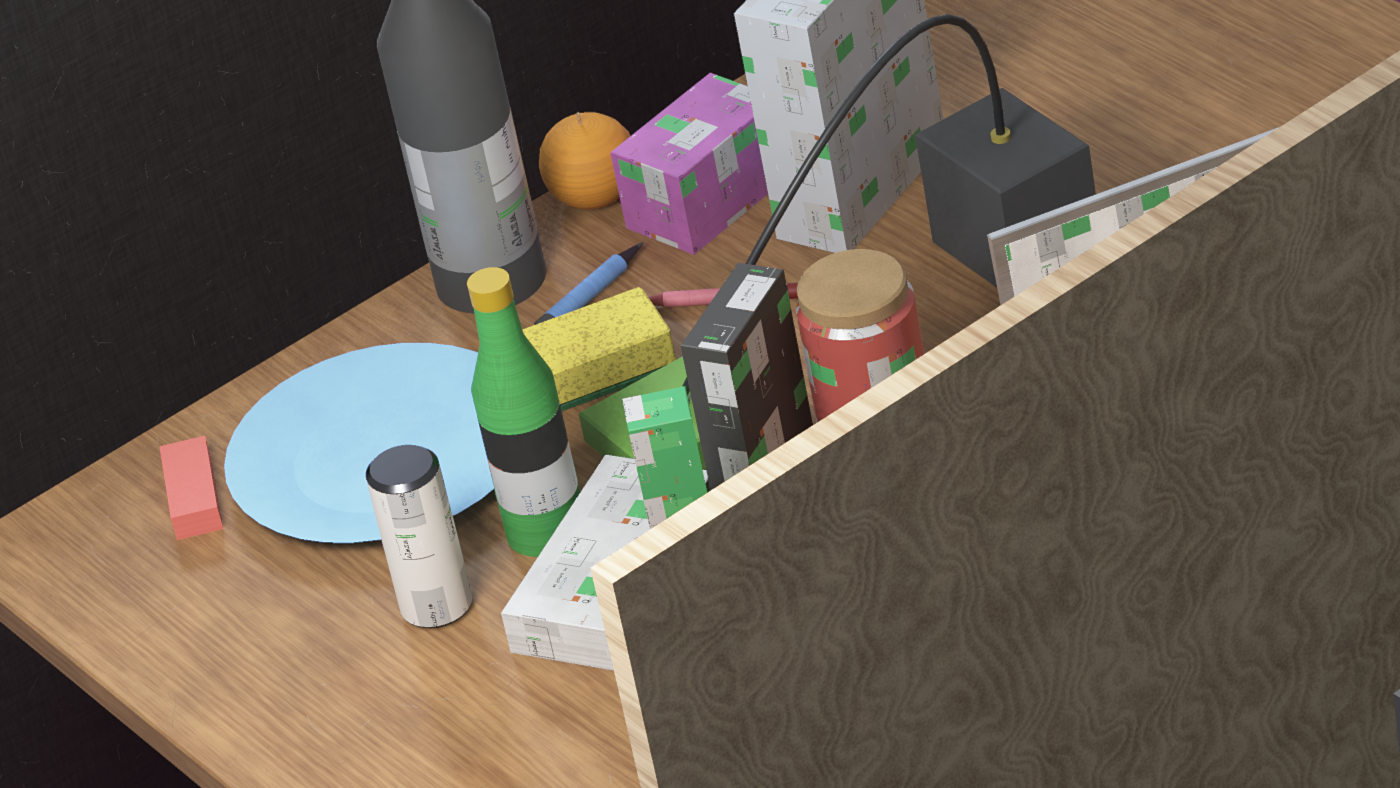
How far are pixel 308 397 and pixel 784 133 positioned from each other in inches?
16.31

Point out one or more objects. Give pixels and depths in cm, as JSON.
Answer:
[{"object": "bottle", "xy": [519, 420], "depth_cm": 361.4}, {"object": "plate", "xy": [346, 425], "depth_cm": 384.6}]

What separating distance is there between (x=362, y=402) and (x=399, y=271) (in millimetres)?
558

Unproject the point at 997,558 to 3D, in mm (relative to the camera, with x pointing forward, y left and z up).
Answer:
(3006, -176, -97)

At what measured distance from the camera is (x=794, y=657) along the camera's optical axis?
9.604 feet

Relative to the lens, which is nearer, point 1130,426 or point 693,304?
point 1130,426

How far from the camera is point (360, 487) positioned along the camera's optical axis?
12.413 ft

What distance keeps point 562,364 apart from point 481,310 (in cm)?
23.9

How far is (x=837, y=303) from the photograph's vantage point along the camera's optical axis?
11.881 ft

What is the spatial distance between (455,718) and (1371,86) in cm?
87.3

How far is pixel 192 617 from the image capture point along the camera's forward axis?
3.702 m

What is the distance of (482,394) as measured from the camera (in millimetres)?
3613

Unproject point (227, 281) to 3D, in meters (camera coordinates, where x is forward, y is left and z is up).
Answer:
(4.291, 0.399, 0.095)

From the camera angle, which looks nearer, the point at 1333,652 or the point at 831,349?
the point at 1333,652

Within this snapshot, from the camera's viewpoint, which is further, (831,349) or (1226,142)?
(1226,142)

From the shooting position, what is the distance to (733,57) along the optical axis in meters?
4.559

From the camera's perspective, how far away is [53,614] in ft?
12.240

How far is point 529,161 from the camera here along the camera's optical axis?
4.454 meters
